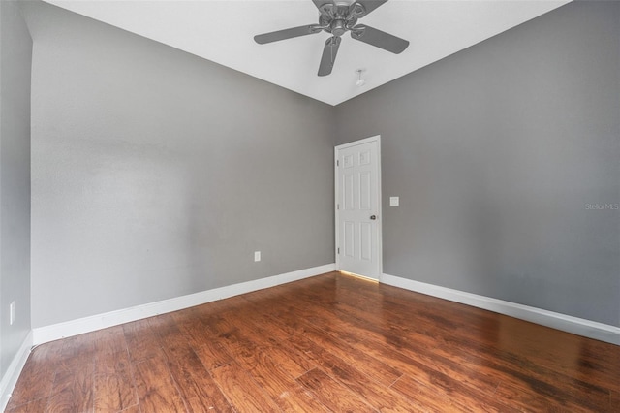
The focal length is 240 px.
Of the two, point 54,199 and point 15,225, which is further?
point 54,199

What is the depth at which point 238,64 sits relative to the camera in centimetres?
288

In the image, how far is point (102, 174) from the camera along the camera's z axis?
2.16 metres

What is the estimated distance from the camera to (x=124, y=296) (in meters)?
2.23

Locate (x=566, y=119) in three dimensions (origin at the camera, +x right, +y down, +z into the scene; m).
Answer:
(2.16, -0.73, 2.05)

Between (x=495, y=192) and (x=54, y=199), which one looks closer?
(x=54, y=199)

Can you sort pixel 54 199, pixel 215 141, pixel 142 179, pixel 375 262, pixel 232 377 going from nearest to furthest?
pixel 232 377 < pixel 54 199 < pixel 142 179 < pixel 215 141 < pixel 375 262

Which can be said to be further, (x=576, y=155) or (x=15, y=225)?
(x=576, y=155)

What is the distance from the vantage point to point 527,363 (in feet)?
5.34

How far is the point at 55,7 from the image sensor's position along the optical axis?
2004 millimetres

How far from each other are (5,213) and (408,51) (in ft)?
11.7

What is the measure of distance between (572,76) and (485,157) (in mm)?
837

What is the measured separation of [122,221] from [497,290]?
3.64m

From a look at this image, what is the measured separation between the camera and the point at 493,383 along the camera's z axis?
144 centimetres

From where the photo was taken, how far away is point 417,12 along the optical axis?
209cm

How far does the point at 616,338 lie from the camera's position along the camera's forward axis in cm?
182

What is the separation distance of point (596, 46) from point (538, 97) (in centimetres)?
44

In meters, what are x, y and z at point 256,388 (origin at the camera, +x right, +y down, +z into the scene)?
(-0.31, 1.06, 1.42)

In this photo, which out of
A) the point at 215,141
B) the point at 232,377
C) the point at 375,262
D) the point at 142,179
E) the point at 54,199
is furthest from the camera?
the point at 375,262

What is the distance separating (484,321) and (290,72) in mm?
3398

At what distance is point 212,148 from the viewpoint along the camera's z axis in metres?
2.79

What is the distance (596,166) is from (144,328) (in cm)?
397

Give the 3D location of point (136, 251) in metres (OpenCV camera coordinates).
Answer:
(-1.64, 0.42, 2.29)
